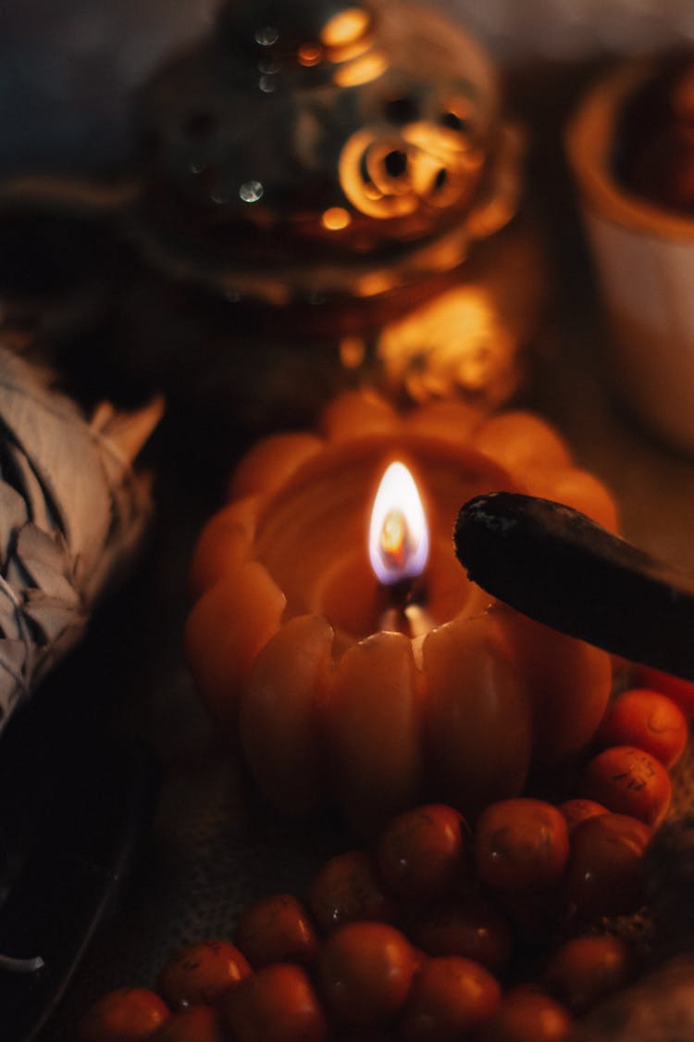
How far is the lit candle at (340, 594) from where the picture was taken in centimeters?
29.6 cm
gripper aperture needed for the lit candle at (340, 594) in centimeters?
6.8 cm
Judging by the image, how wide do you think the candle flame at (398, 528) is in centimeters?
0.9 cm
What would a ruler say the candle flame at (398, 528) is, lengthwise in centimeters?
1.9 cm
